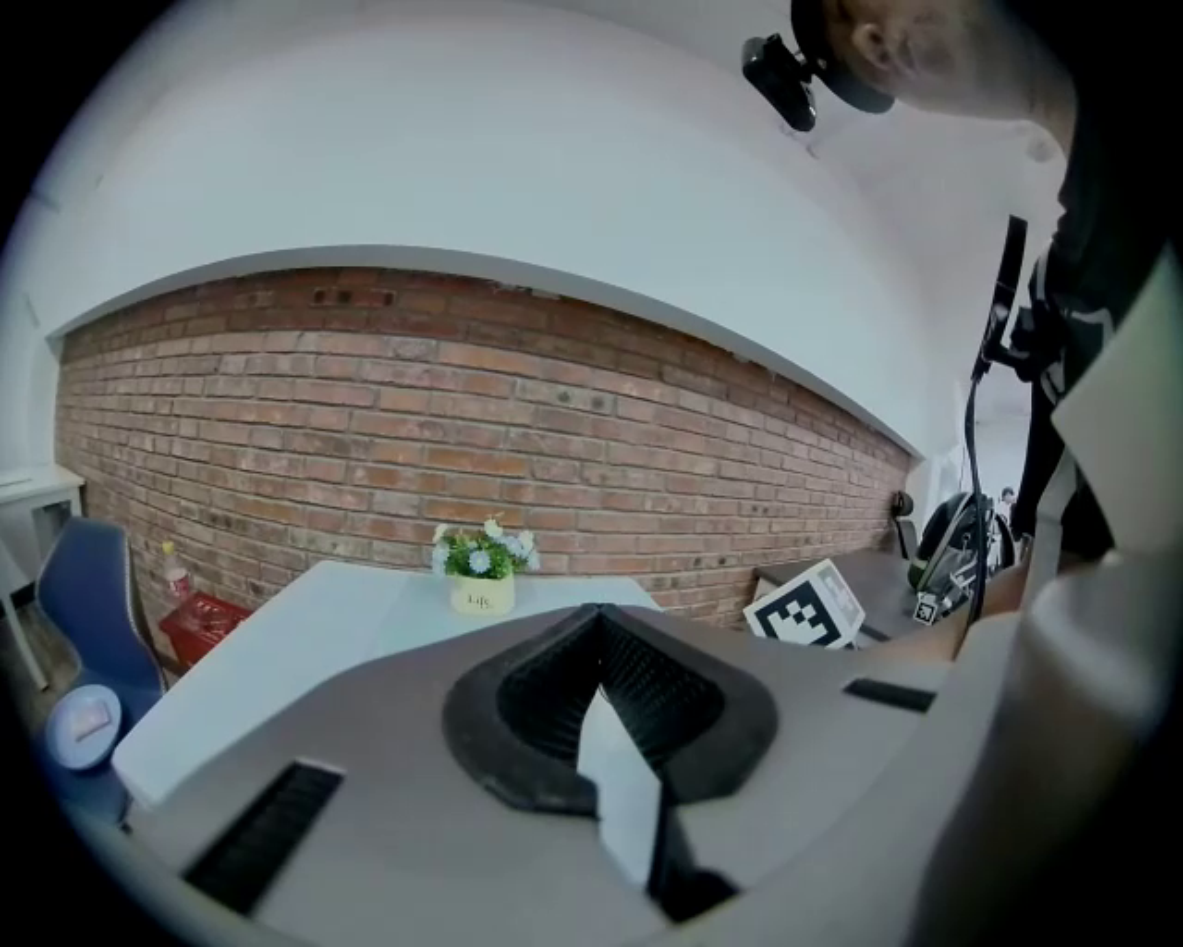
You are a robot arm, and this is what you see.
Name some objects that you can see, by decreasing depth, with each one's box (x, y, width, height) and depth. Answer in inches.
- potted flower plant: [433, 516, 107, 100], 17.1 in
- white marker cube: [745, 559, 120, 90], 6.5 in

